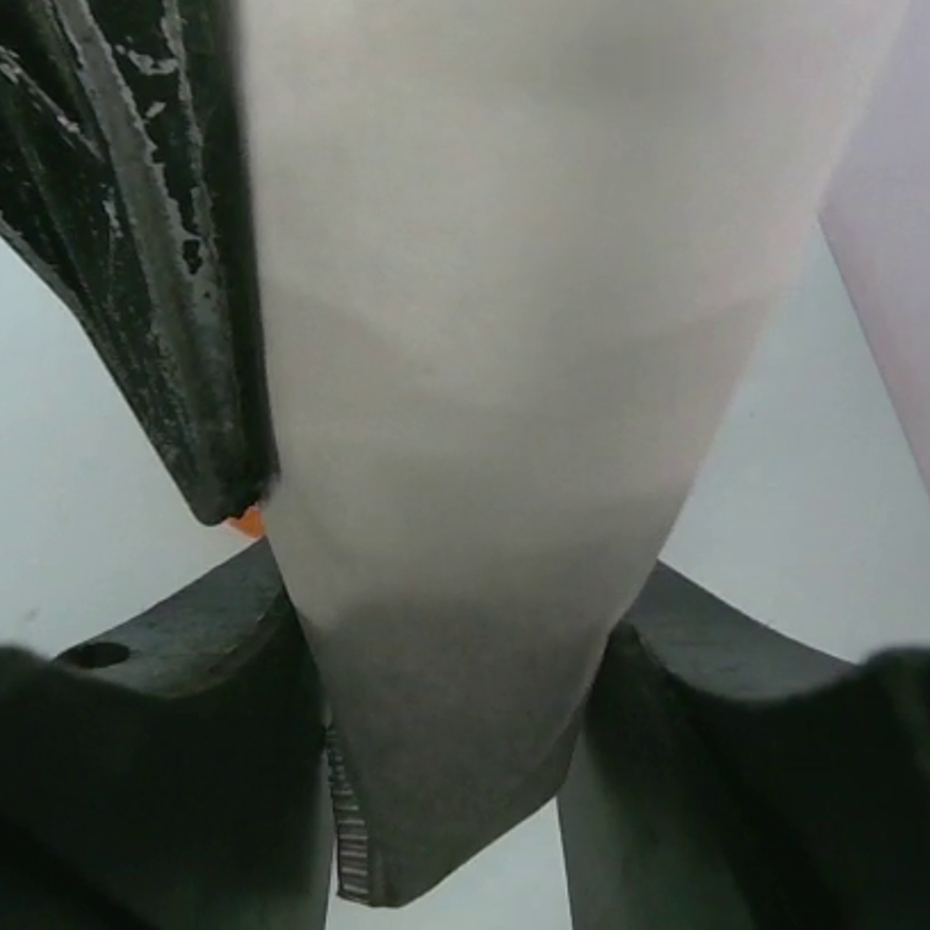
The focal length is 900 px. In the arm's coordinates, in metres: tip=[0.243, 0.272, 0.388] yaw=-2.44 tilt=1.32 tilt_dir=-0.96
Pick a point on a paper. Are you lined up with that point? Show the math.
Paper: pixel (555, 80)
Going straight down, the gripper lands at: (442, 489)
Offset right in the image ≈ -0.022 m (measured in the arm's xy plane; from this camera angle, the point appears right of the landing spot)
Offset up in the image ≈ 0.000 m
Image right, in the arm's axes = (cos(yaw), sin(yaw)) = (cos(-2.44), sin(-2.44)) = (-0.764, -0.645)
Image up, in the arm's axes = (-sin(yaw), cos(yaw)) = (0.645, -0.764)
Move = offset right × image right + offset up × image up = -0.022 × (-0.764, -0.645) + 0.000 × (0.645, -0.764) = (0.017, 0.014) m
Target = tip + move = (0.243, 0.272) + (0.017, 0.014) = (0.260, 0.286) m
Length of the move = √(0.017² + 0.014²) = 0.022 m
Lined up (within 0.02 m)? 0.022 ≥ 0.02, so no
